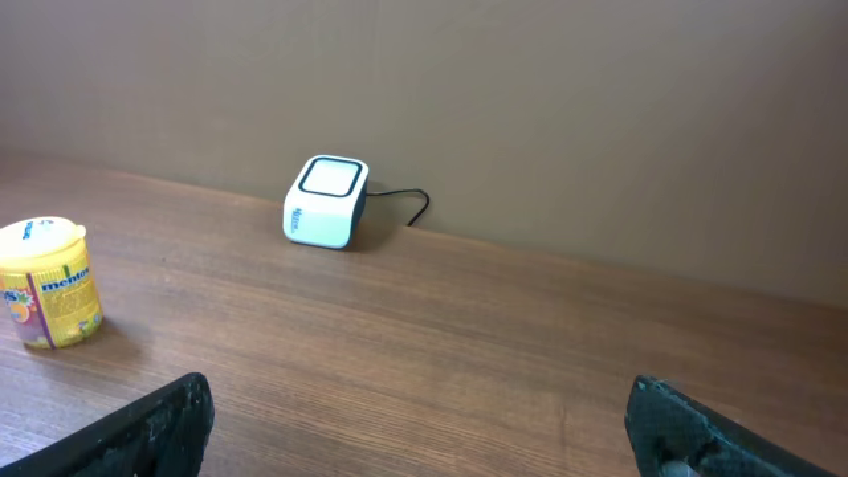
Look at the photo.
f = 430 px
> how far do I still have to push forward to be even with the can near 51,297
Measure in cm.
The fingertips would draw level with the can near 51,297 after a forward move of 20 cm.
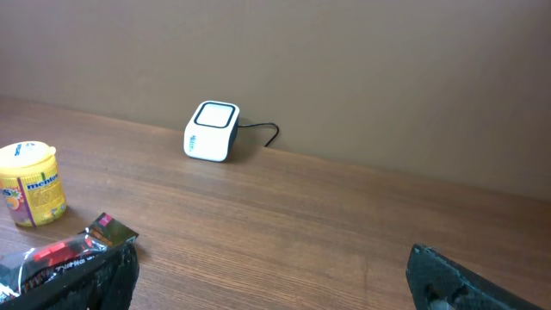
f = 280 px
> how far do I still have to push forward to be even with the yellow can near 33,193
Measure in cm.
The fingertips would draw level with the yellow can near 33,193 after a forward move of 20 cm.
